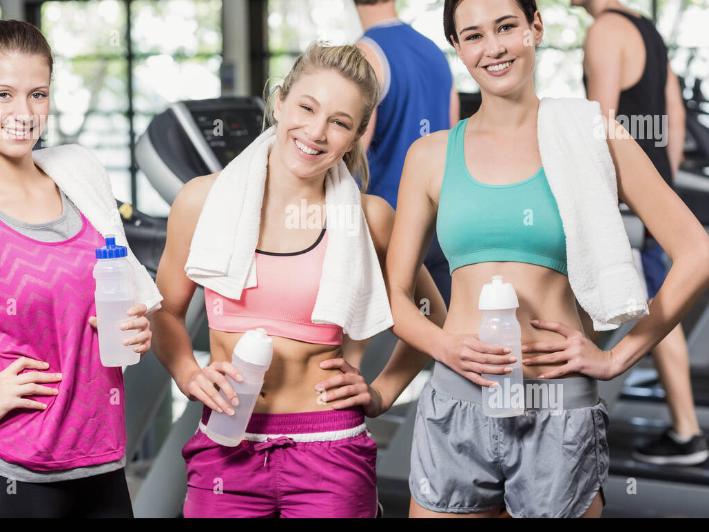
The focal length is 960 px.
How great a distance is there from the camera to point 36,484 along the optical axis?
52.2 inches

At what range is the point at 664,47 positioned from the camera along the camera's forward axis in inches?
111

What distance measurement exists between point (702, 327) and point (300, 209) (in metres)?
3.45

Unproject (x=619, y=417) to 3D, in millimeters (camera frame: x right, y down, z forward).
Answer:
(1056, 605, 3861)

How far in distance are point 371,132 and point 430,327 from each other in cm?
96

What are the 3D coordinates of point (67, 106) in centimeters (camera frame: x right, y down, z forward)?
(-350, -195, 1155)

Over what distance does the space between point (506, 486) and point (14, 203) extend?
0.80 meters

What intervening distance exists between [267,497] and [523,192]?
1.87ft

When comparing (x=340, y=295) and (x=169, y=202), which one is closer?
(x=340, y=295)

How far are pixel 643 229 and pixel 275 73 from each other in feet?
27.7

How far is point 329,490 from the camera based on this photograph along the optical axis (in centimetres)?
138

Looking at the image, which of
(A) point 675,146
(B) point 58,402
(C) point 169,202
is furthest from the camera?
(A) point 675,146

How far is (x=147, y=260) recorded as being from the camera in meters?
2.13

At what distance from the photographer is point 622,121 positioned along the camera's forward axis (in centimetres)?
259

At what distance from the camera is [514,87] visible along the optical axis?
53.0 inches

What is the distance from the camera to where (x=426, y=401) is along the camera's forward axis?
142 centimetres

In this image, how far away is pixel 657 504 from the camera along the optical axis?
3013 mm

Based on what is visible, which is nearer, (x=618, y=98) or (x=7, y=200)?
(x=7, y=200)

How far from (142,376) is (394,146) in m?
0.80

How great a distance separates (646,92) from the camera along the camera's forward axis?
2.72 meters

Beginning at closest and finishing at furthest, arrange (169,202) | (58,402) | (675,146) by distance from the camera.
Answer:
(58,402), (169,202), (675,146)

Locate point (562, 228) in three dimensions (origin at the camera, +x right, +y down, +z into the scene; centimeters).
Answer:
(29, -5, 134)
